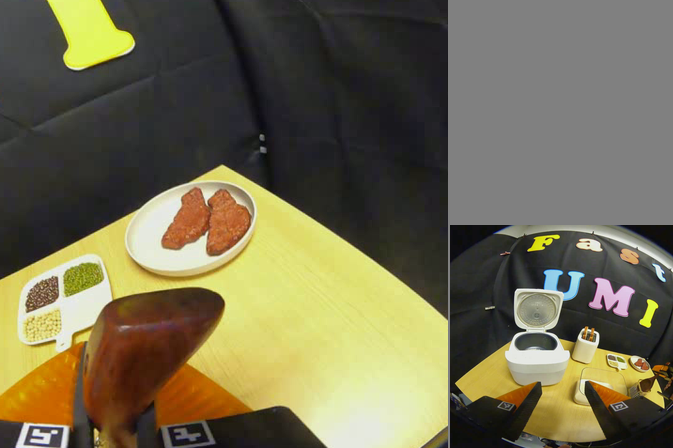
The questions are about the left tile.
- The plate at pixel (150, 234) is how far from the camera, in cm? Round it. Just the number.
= 47
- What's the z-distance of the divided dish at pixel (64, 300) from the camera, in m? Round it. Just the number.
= 0.37
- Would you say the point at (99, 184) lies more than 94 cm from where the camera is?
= no
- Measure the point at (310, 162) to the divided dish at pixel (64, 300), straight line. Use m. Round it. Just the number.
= 0.70
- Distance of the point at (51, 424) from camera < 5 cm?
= no
